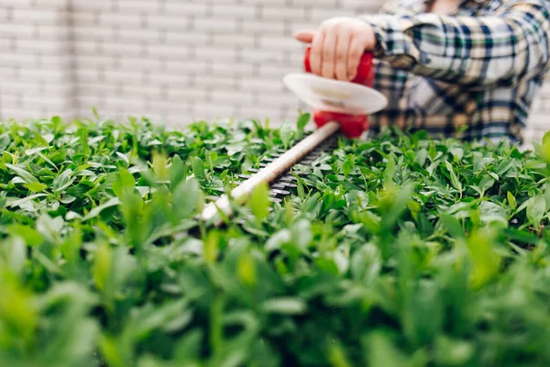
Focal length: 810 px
(1) I want to know how far the metal blade bar seen at <271, 172> is from the camera. Give it in m.
Solution: 1.19 meters
(2) Find the distance between the hedge trimmer seen at <326, 118> and the camera. Give it in m.
Solution: 1.63 meters
